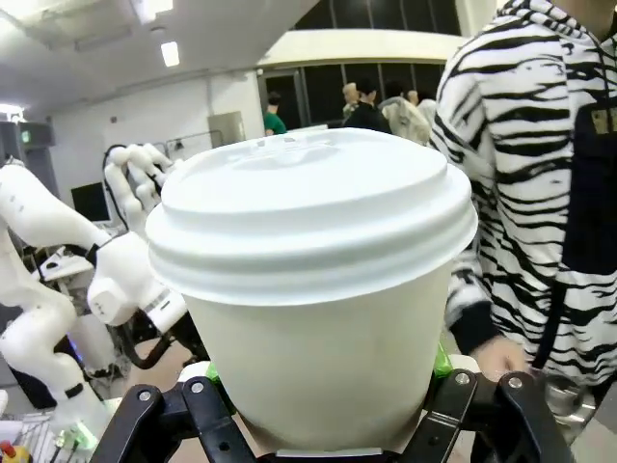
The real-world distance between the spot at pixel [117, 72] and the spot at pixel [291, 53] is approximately 326 cm.
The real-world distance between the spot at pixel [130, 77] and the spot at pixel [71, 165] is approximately 201 cm.
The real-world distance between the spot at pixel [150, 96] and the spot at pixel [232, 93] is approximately 151 cm.
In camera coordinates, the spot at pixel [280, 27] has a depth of 380 cm.
